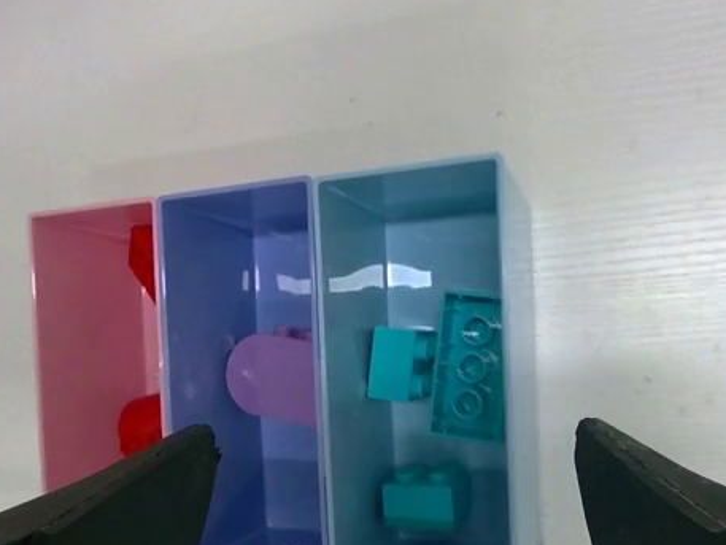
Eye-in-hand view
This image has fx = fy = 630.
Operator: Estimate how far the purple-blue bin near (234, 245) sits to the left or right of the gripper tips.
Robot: Left: 8.5 cm.
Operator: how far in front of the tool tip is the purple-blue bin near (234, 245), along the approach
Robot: Approx. 16.2 cm.
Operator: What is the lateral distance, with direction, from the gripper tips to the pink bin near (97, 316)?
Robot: Left: 15.9 cm.
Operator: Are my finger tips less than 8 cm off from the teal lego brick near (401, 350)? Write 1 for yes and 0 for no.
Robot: 0
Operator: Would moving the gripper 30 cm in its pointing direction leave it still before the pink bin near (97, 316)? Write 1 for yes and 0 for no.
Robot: 0
